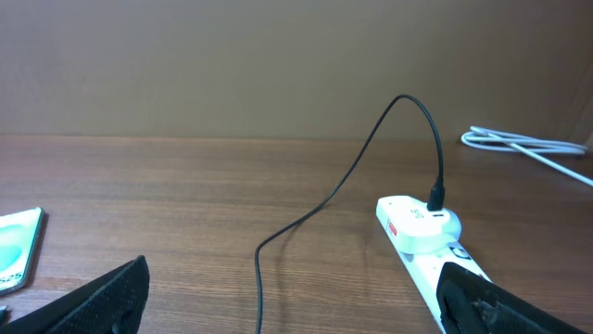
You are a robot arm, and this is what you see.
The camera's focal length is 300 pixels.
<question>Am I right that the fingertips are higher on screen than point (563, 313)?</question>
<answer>yes</answer>
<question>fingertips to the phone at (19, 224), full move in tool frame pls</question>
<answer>left 34.6cm, down 15.0cm, forward 23.6cm</answer>
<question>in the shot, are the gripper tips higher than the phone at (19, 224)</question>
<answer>no</answer>
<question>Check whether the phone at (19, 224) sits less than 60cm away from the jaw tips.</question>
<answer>yes</answer>
